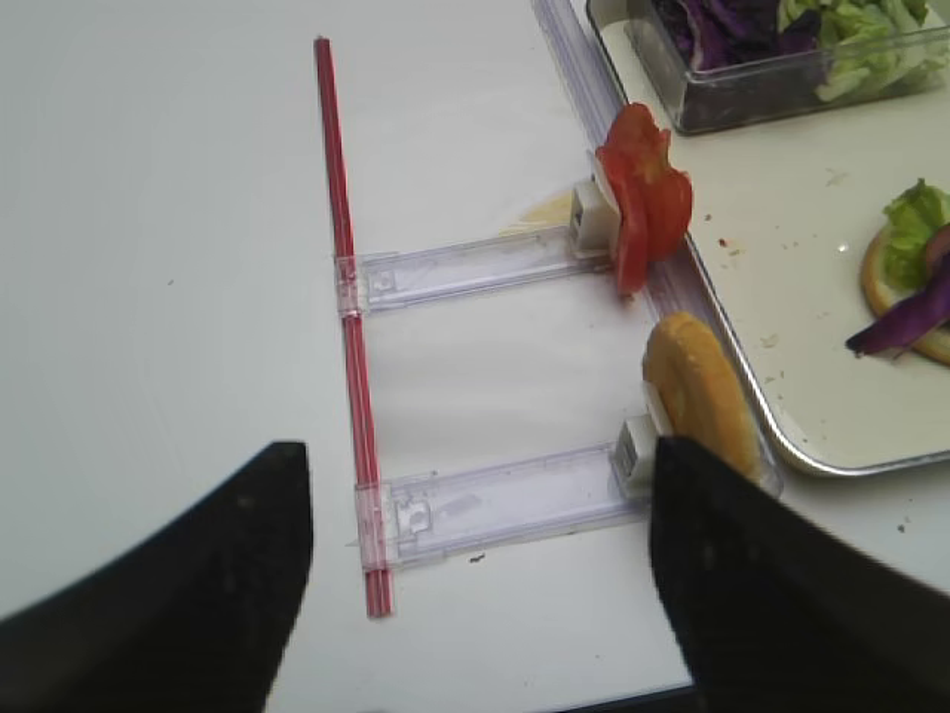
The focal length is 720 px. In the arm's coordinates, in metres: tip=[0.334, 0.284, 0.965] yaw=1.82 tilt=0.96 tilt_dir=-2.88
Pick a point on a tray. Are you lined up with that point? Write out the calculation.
Tray: at (793, 192)
Going straight down, the gripper lands at: (485, 677)
Gap right in the image ≈ 0.182 m
Gap up in the image ≈ 0.251 m
Image right, in the arm's axes = (cos(yaw), sin(yaw)) = (cos(1.82), sin(1.82)) = (-0.247, 0.969)
Image up, in the arm's axes = (-sin(yaw), cos(yaw)) = (-0.969, -0.247)
Move = gap right × image right + gap up × image up = 0.182 × (-0.247, 0.969) + 0.251 × (-0.969, -0.247) = (-0.288, 0.114) m
Goal = tip + move = (0.334, 0.284) + (-0.288, 0.114) = (0.046, 0.398) m
Length of the move = √((-0.288)² + 0.114²) = 0.310 m
Lined up (within 0.02 m)? 0.310 ≥ 0.02, so no
